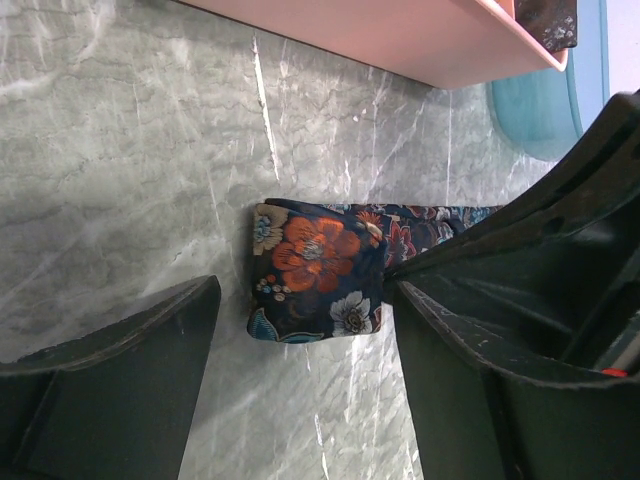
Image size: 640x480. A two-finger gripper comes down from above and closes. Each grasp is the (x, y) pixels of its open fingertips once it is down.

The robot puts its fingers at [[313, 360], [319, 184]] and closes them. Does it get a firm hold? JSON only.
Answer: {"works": true}

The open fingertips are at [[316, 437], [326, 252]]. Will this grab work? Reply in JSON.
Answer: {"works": false, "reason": "finger_hits_object"}

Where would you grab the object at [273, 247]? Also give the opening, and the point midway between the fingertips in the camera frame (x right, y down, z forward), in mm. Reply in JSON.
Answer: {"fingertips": [[298, 368], [311, 179]], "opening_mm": 87, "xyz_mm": [-6, 13, 180]}

